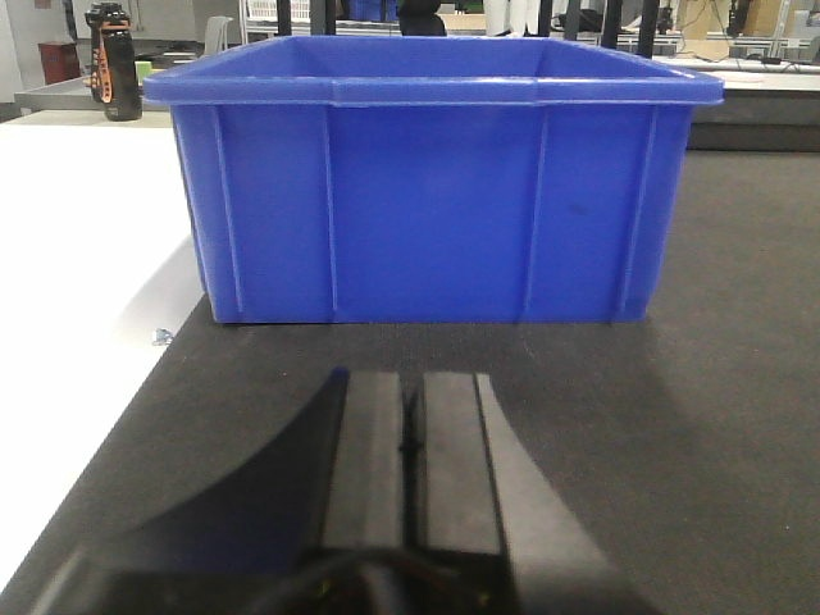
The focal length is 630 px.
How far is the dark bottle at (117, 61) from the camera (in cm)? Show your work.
Actual size ≈ 8.9 cm
Opposite edges: (89, 66), (135, 59)
Size in pixels = √((135 - 89)² + (66 - 59)²) = 47 px
Distance from the camera = focal length × actual size / size in pixels = 630 × 8.9 / 47 = 119.3 cm
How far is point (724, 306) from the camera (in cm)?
48.9
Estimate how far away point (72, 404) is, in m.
0.40
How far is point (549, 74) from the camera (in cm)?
72.9
